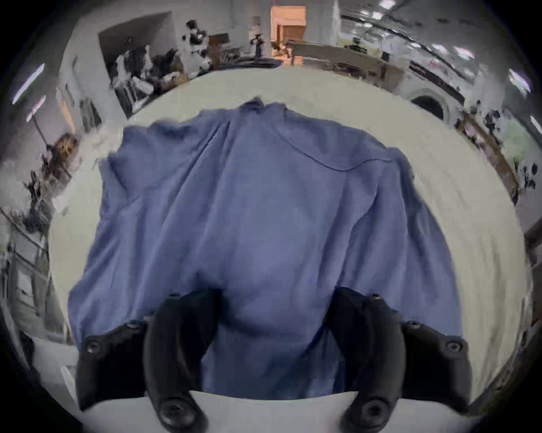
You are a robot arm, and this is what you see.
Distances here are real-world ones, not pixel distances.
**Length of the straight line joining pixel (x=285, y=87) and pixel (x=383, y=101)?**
distance from pixel (x=285, y=87) to pixel (x=383, y=101) is roughly 275 millimetres

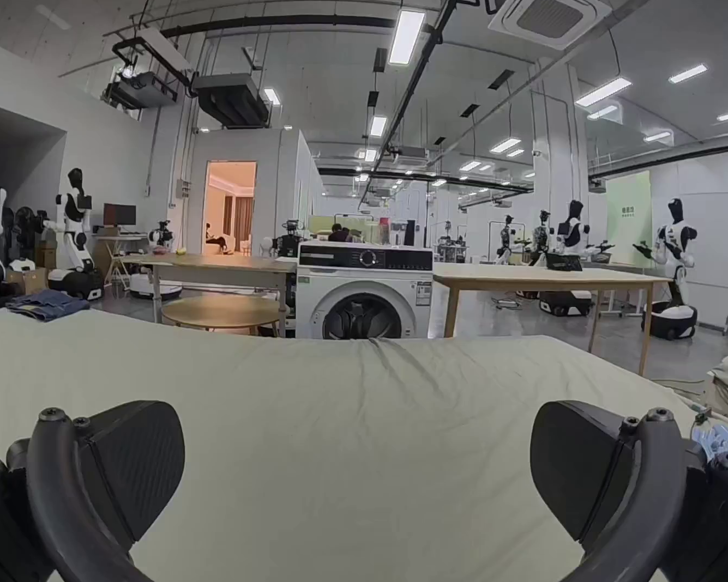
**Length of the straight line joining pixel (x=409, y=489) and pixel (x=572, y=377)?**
distance from pixel (x=409, y=489) to pixel (x=572, y=377) is roughly 533 millimetres

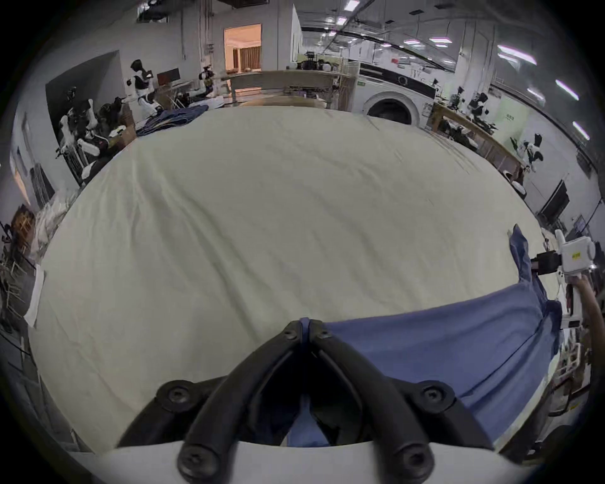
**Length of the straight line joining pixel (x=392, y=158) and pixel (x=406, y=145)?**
distance from pixel (x=392, y=158) to pixel (x=406, y=145) is roughly 159 millimetres

